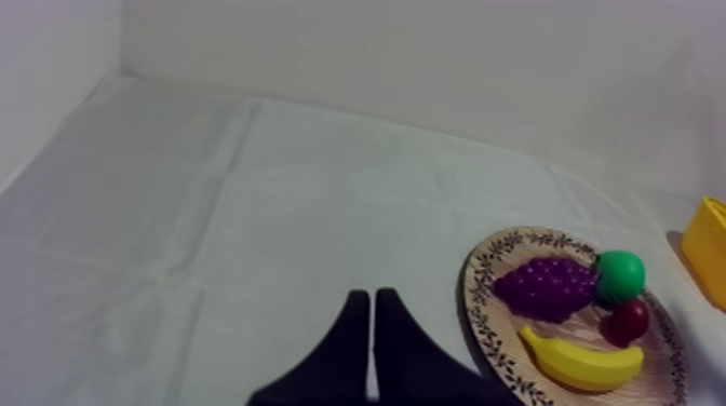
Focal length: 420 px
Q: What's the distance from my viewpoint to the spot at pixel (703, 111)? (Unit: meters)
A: 0.705 meters
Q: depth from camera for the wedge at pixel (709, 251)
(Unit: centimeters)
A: 55.6 centimeters
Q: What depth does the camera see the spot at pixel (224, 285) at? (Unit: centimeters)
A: 34.3 centimeters
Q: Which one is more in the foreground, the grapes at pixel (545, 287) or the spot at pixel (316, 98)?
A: the grapes at pixel (545, 287)
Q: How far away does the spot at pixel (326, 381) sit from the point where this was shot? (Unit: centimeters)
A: 6.8 centimeters
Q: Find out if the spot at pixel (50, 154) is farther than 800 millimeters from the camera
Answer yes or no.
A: no
